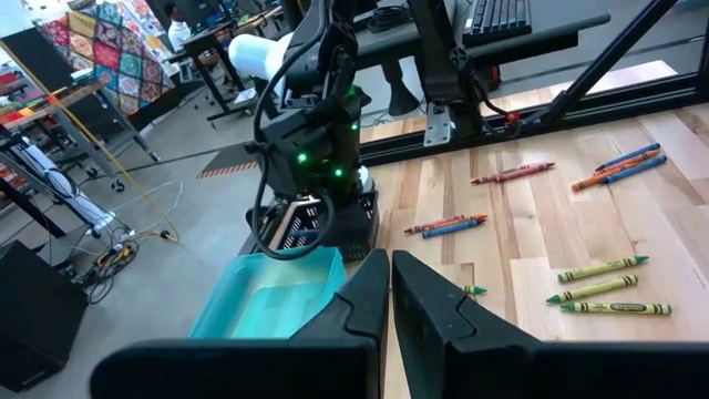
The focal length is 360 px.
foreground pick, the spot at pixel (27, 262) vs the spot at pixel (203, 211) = spot at pixel (27, 262)
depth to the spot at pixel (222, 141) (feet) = 12.8
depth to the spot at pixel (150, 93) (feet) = 18.2
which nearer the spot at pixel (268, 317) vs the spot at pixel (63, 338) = spot at pixel (268, 317)
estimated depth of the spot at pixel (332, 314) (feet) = 0.2
